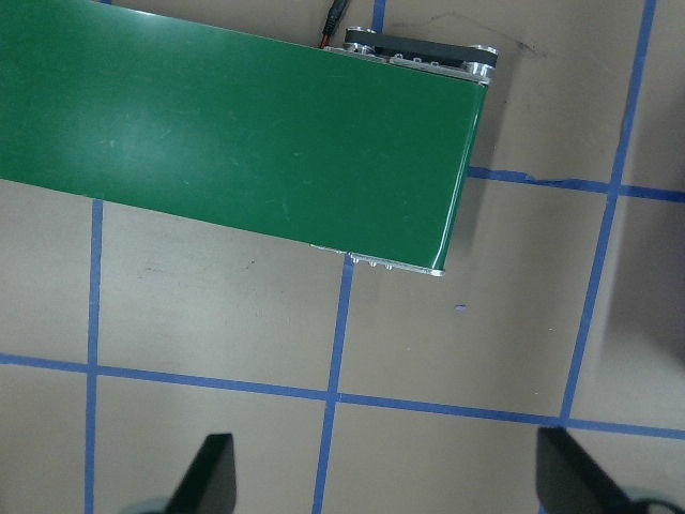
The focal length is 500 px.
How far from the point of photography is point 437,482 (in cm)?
53.2

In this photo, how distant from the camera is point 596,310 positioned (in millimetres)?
497

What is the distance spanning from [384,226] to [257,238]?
0.139 m

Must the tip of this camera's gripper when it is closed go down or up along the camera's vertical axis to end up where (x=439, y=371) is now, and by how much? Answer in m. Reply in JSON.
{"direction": "down", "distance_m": 0.059}

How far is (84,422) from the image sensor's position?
0.521 meters

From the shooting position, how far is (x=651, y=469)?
530mm

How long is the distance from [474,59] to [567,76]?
0.416 ft

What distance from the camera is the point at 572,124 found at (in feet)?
1.519

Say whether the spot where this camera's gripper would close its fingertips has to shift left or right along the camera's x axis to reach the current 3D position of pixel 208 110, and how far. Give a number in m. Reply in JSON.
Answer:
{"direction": "left", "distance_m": 0.120}

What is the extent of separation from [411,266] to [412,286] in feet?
0.240

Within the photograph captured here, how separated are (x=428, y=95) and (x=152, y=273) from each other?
0.309 metres

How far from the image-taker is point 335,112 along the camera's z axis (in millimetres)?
391

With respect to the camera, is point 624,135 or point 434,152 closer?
point 434,152

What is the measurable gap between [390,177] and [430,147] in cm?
4.0

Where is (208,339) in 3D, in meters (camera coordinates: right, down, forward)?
(-0.138, 0.084, 0.503)

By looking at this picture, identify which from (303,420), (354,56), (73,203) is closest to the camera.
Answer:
(354,56)

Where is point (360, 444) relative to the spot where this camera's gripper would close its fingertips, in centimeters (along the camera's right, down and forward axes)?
(0.4, 14.0, 36.4)

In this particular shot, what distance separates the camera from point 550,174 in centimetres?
47.1

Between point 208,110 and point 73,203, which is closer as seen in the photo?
point 208,110

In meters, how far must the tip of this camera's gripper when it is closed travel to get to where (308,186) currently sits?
0.272

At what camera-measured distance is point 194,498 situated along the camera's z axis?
0.365 ft

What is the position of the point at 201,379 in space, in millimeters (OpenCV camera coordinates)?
(-147, 126, 511)

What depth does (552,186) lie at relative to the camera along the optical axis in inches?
18.65

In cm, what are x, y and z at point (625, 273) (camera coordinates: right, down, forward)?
(27.7, 1.6, 49.0)

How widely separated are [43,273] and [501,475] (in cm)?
51.5

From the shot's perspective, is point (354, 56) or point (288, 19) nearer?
point (354, 56)

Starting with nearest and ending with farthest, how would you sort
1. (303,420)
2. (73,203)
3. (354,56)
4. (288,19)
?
(354,56)
(288,19)
(73,203)
(303,420)
